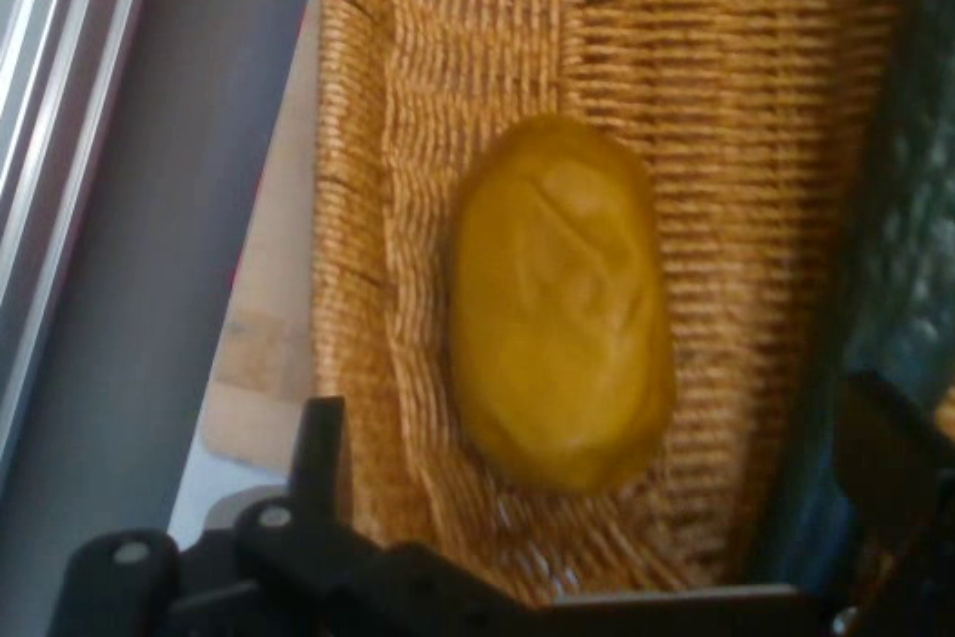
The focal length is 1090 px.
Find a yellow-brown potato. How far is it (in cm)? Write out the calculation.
Position in the image: (561, 354)
Edge pixels: (544, 117), (571, 491)
Apparent span = sqrt((571 - 544)^2 + (491 - 117)^2) = 375 px
Actual span ≈ 8.9 cm
Distance from the camera = focal length * actual span / apparent span = 1090 * 8.9 / 375 = 25.9 cm
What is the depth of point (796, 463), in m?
0.248
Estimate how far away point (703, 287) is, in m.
0.289
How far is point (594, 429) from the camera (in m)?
0.243
